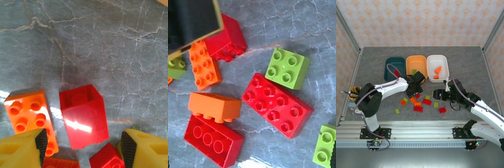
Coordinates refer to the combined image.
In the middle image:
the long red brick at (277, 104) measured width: 1.3 in
